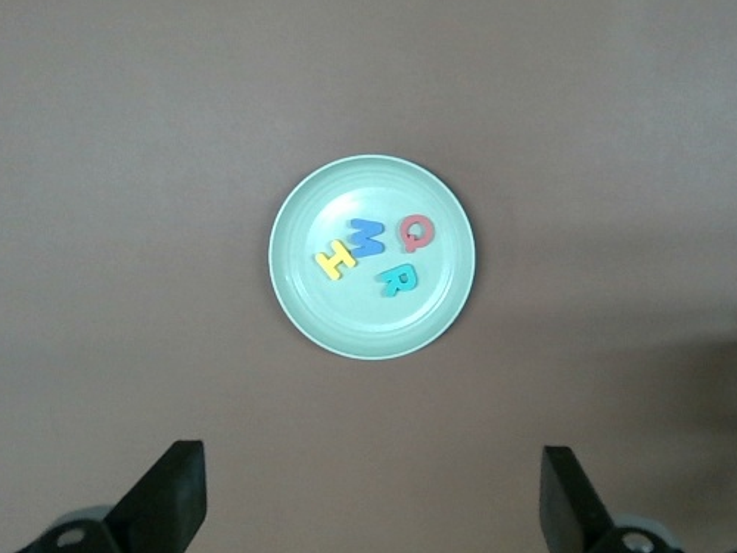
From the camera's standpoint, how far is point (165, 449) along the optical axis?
24.56 inches

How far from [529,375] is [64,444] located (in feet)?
1.629

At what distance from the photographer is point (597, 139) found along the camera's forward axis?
545mm

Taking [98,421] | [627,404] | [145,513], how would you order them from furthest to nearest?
[98,421]
[627,404]
[145,513]

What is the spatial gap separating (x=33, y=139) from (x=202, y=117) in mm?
172

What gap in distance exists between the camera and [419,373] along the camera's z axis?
593 mm

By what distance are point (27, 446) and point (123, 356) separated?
5.75 inches

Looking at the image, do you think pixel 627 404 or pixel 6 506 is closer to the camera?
pixel 627 404

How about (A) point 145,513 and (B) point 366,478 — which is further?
(B) point 366,478

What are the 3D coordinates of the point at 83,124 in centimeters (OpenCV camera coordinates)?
(-28.2, -15.1, 57.9)

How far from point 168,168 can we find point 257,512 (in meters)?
0.372

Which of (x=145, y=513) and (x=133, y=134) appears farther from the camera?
(x=133, y=134)

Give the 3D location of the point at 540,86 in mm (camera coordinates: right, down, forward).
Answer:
(168, -186, 542)

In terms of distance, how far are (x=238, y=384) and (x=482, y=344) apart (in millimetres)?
257

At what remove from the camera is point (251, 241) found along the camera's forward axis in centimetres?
58.5

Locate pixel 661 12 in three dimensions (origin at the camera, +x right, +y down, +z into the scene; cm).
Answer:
(28.4, -25.6, 52.4)

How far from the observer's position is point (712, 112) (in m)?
0.534

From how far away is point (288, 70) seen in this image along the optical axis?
1.828ft

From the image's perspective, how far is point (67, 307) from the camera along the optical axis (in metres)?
0.608

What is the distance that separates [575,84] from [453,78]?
12.0cm

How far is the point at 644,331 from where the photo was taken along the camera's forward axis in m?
0.570

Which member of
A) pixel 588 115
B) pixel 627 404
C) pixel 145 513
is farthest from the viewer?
pixel 627 404

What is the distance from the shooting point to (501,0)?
0.533 meters
